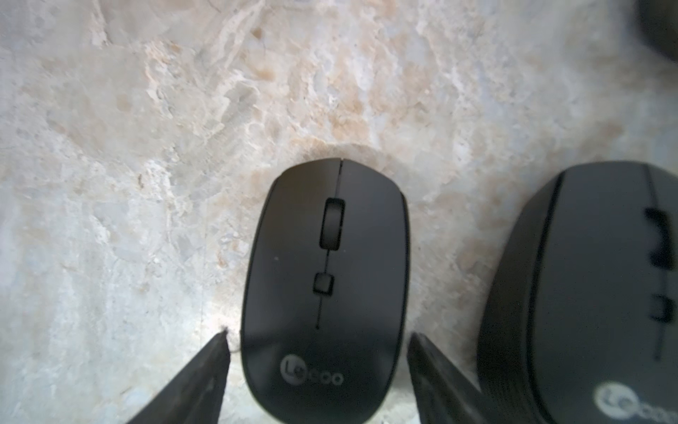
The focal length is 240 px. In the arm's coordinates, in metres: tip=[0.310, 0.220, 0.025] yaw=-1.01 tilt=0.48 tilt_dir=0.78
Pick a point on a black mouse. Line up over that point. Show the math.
Black mouse: at (325, 286)
Where the gripper would land: (329, 347)
Offset right in the picture ~ 0.000 m
Offset up in the picture ~ 0.027 m
Picture right, in the arm's axes = (cos(yaw), sin(yaw)) = (cos(-1.01), sin(-1.01)) = (0.532, -0.847)
Picture up, in the arm's axes = (-sin(yaw), cos(yaw)) = (0.847, 0.532)
Move = offset right * picture right + offset up * picture up = 0.000 * (0.532, -0.847) + 0.027 * (0.847, 0.532) = (0.023, 0.014) m
New position = tip + move = (0.310, 0.220) + (0.023, 0.014) = (0.333, 0.234) m
Length of the move = sqrt(0.023**2 + 0.014**2) = 0.027 m
Lined up before moving (within 0.02 m)? 0.027 >= 0.02, so no
